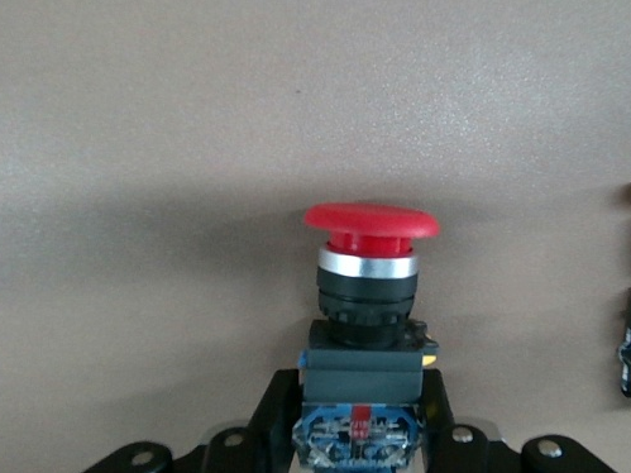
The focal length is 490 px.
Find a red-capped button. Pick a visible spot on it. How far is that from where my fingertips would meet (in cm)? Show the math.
Where the fingertips would meet: at (357, 395), depth ≈ 16.4 cm
Red-capped button: at (366, 230), depth ≈ 12.8 cm
Ahead = object depth - fingertip depth = 12.8 - 16.4 = -3.6 cm
Right of the fingertips ≈ 0.5 cm
Down from the fingertips ≈ -5.6 cm
Distance = √(ahead² + right² + down²) = √((-3.6)² + 0.5² + (-5.6)²) = 6.7 cm
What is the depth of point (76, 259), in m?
0.154
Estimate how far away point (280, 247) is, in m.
0.157
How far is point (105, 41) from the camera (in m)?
0.148
